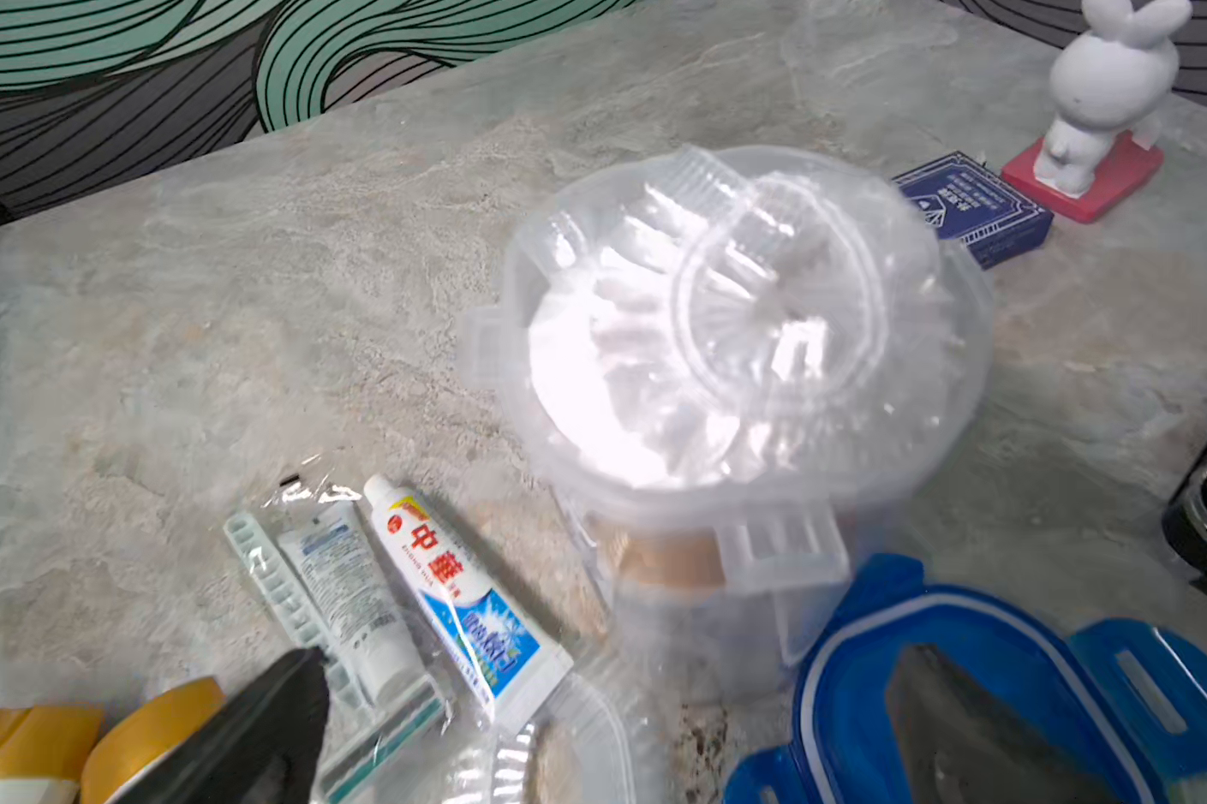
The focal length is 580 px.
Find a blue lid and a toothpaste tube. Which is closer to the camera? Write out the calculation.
Blue lid: pixel (836, 780), depth ≈ 15.8 cm
Toothpaste tube: pixel (510, 663), depth ≈ 18.7 cm
Comparison: 15.8 < 18.7
Answer: blue lid
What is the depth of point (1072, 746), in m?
0.153
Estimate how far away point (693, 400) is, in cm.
8.2
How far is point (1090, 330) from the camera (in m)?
0.257
